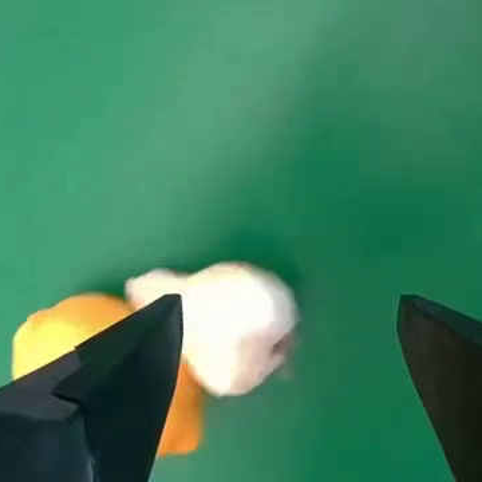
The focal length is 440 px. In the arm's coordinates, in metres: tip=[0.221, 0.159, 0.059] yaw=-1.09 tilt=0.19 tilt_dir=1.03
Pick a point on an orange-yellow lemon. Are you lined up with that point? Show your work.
Orange-yellow lemon: pixel (56, 335)
Where the gripper would land: (297, 262)
Error right in the picture ≈ -0.083 m
Error up in the picture ≈ -0.020 m
Picture right, in the arm's axes = (cos(yaw), sin(yaw)) = (cos(-1.09), sin(-1.09)) = (0.462, -0.887)
Picture up, in the arm's axes = (-sin(yaw), cos(yaw)) = (0.887, 0.462)
Move = error right × picture right + error up × picture up = -0.083 × (0.462, -0.887) + (-0.020) × (0.887, 0.462) = (-0.056, 0.064) m
Goal = tip + move = (0.221, 0.159) + (-0.056, 0.064) = (0.165, 0.223) m
Length of the move = √((-0.056)² + 0.064²) = 0.085 m
Lined up (within 0.02 m)? 0.085 ≥ 0.02, so no
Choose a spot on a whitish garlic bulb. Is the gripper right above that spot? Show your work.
Whitish garlic bulb: pixel (224, 328)
Where the gripper would land: (297, 262)
Error right in the picture ≈ -0.024 m
Error up in the picture ≈ -0.015 m
Picture right, in the arm's axes = (cos(yaw), sin(yaw)) = (cos(-1.09), sin(-1.09)) = (0.462, -0.887)
Picture up, in the arm's axes = (-sin(yaw), cos(yaw)) = (0.887, 0.462)
Move = error right × picture right + error up × picture up = -0.024 × (0.462, -0.887) + (-0.015) × (0.887, 0.462) = (-0.024, 0.014) m
Goal = tip + move = (0.221, 0.159) + (-0.024, 0.014) = (0.197, 0.173) m
Length of the move = √((-0.024)² + 0.014²) = 0.028 m
Lined up (within 0.02 m)? 0.028 ≥ 0.02, so no
